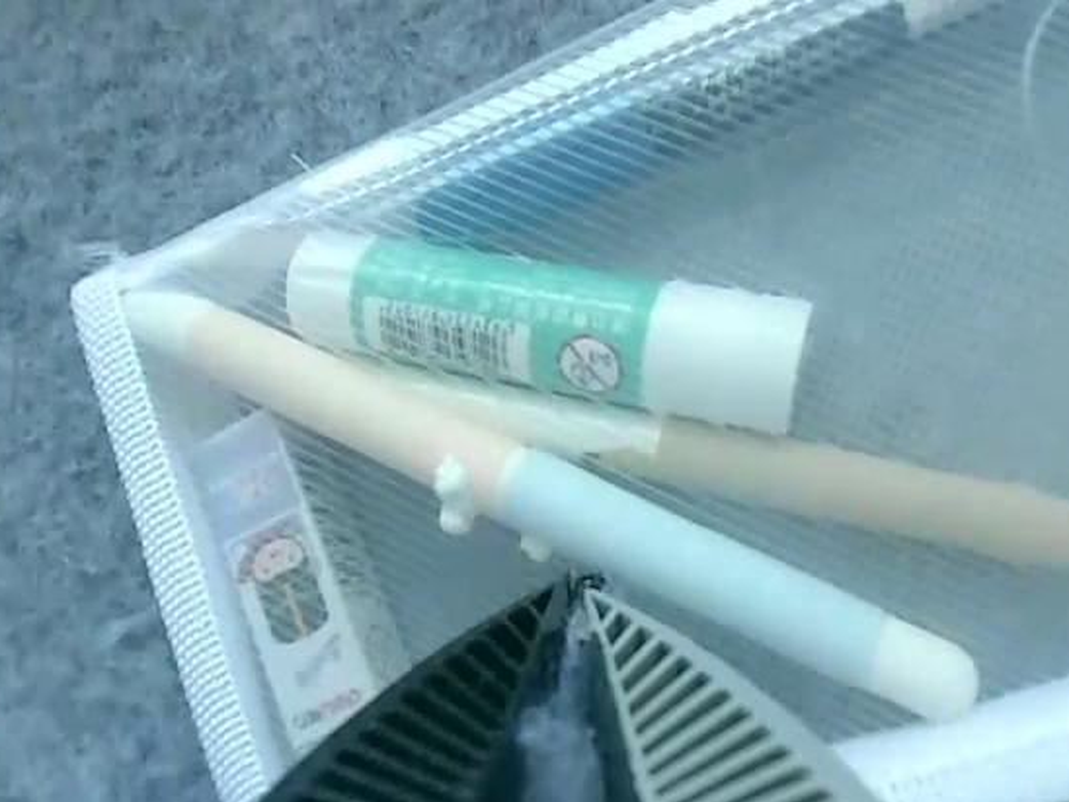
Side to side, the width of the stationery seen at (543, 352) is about 2 cm.
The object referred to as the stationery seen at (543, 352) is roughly 10 cm long.
